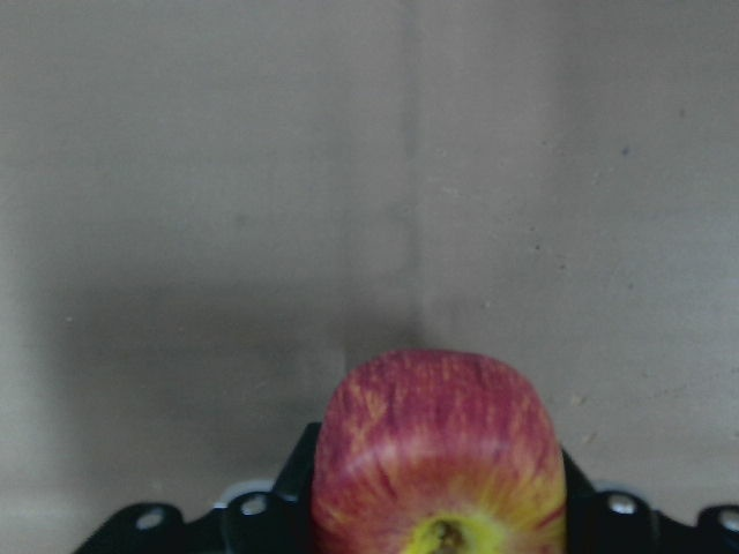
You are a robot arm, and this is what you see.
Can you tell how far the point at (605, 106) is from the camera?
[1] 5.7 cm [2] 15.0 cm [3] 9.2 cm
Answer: 2
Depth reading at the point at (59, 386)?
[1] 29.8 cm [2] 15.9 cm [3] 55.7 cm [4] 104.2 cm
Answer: 2
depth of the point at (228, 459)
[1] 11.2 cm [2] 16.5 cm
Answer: 2
